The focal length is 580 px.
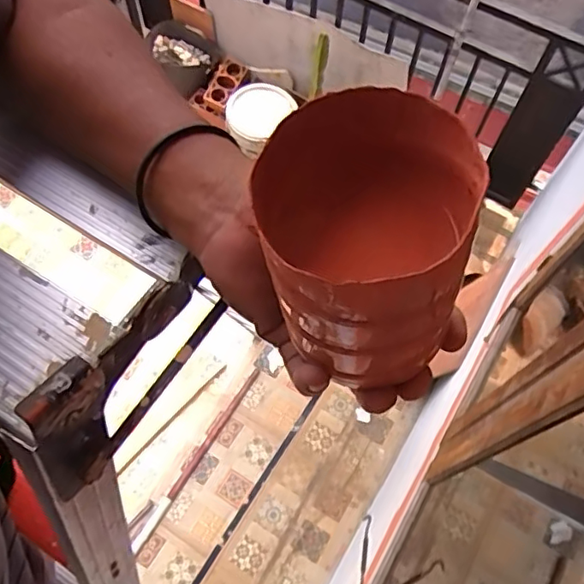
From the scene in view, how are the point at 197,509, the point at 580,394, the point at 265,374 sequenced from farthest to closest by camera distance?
1. the point at 265,374
2. the point at 197,509
3. the point at 580,394

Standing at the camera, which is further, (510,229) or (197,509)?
(510,229)

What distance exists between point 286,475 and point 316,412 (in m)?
0.259

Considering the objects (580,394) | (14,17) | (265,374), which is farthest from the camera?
(265,374)

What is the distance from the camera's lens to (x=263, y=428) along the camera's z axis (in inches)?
88.65

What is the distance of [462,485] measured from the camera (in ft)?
7.203

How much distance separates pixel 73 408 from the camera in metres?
0.320

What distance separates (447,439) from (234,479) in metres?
1.079

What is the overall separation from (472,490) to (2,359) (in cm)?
216.1

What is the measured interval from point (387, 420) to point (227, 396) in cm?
63.5

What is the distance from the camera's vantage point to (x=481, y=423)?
1.133 meters

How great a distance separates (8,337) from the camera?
0.342 metres

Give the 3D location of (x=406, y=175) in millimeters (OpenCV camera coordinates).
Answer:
(47, -48, 237)

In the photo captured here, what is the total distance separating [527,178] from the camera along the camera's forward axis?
8.154 ft

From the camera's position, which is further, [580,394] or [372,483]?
[372,483]

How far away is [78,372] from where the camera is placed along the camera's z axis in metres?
0.315

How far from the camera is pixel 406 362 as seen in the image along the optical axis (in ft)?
0.884

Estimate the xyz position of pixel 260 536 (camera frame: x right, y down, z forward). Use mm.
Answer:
(-114, 888, 2093)

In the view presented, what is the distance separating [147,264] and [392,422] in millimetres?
1988

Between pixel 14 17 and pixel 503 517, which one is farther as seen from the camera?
pixel 503 517

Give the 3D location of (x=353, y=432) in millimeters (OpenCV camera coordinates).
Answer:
(238, 548, 2242)

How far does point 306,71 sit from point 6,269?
2.440m

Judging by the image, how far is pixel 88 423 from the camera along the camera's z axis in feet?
1.140
